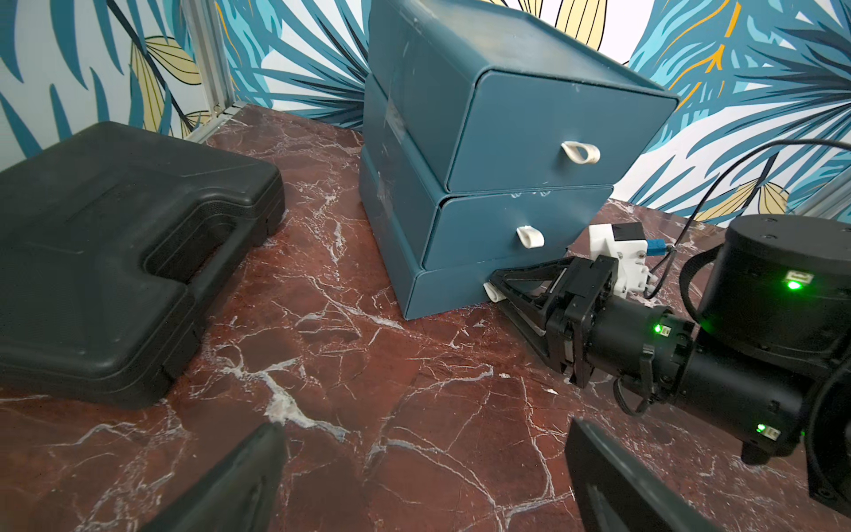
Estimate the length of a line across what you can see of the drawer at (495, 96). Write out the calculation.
Real size ~ 21.3 cm
Opposite edges: (388, 96), (677, 96)
Size in the image = 677 - 388 = 289 px
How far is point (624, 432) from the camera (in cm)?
29.1
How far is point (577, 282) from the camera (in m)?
0.233
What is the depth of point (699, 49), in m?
0.472
